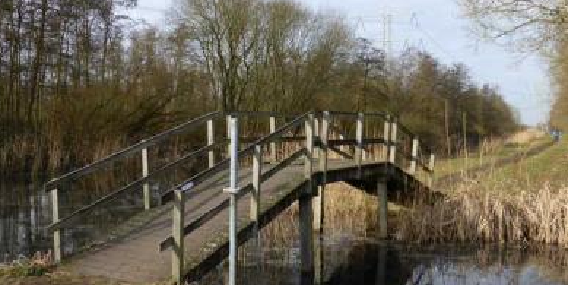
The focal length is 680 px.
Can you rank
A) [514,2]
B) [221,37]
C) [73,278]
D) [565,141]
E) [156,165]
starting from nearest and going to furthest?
[73,278] < [514,2] < [156,165] < [221,37] < [565,141]

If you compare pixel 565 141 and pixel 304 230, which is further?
pixel 565 141

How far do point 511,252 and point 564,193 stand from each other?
1645mm

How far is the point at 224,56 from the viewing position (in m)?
27.4

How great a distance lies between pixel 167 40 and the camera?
27480 millimetres

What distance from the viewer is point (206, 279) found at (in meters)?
9.83

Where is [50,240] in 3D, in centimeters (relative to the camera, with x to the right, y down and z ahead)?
(-414, 173, 1208)

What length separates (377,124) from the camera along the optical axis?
26816 millimetres

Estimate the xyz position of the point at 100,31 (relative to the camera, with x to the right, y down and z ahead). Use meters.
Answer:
(-7.53, -4.54, 27.62)

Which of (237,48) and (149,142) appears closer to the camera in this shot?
(149,142)

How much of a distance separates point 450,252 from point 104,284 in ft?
23.4

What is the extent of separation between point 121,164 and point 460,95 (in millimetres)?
24116

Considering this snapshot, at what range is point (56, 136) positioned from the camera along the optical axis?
862 inches

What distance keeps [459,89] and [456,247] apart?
97.8 feet

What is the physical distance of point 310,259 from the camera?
1071 centimetres

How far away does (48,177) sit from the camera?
68.8ft

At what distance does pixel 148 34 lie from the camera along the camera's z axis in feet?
92.3

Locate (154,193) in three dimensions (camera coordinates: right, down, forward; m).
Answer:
(-3.54, 1.39, 18.55)

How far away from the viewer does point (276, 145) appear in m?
17.0

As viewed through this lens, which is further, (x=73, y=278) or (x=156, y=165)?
(x=156, y=165)

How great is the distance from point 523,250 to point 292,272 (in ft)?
14.2

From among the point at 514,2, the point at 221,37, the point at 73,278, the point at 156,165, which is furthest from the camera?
the point at 221,37

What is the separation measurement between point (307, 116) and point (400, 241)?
408 centimetres
